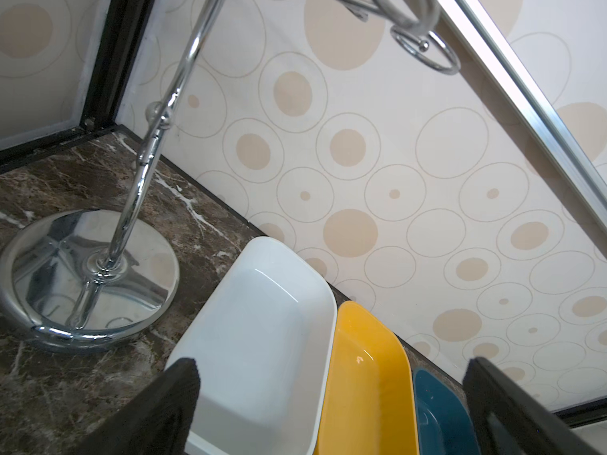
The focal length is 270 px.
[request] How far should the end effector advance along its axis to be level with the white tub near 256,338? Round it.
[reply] 20 cm
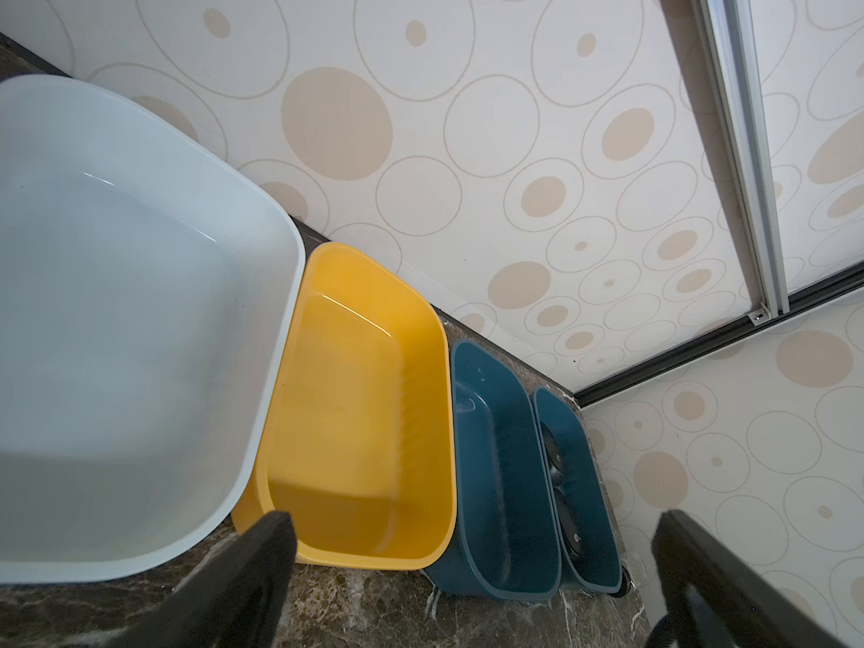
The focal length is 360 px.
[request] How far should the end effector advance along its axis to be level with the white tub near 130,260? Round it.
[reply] 18 cm
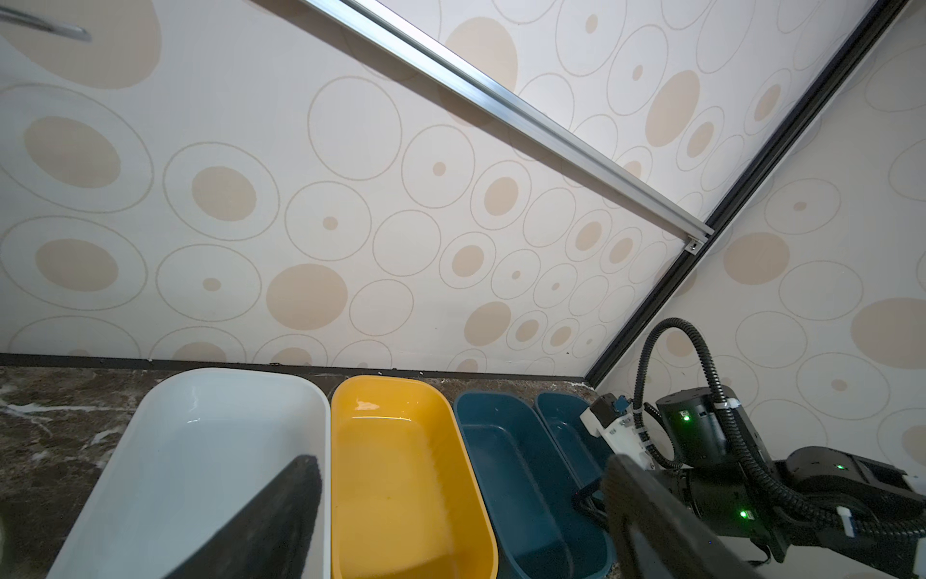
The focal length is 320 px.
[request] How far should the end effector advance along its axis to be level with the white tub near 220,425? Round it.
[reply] 19 cm
